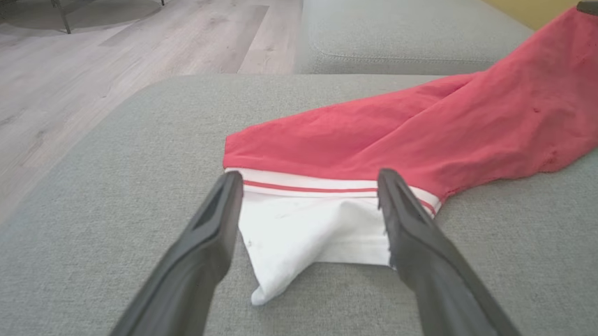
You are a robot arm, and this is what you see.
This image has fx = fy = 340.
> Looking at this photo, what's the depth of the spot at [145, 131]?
35 cm.
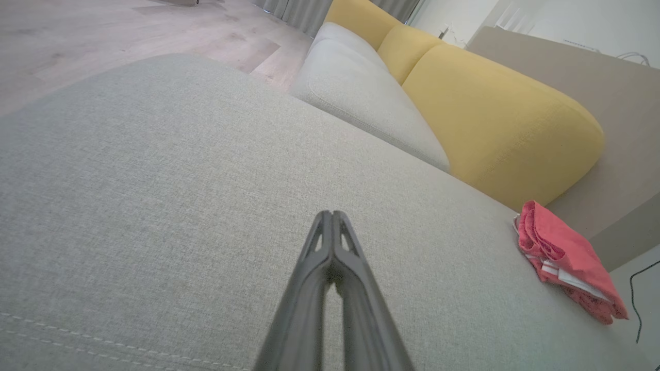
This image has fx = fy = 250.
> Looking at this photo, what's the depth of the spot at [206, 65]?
42 cm.
